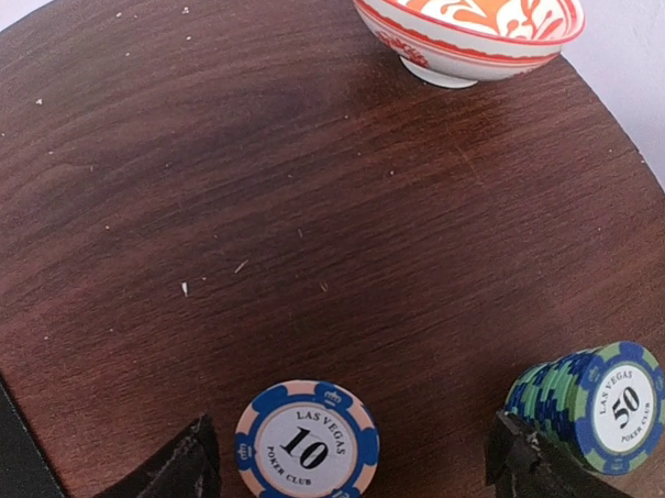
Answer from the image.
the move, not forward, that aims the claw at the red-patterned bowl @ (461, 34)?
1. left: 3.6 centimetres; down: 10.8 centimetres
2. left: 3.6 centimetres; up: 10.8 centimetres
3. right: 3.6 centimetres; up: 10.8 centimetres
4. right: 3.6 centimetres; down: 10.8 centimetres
3
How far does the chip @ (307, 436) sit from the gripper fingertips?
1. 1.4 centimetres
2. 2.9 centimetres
1
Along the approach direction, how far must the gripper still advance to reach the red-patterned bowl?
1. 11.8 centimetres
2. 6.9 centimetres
2
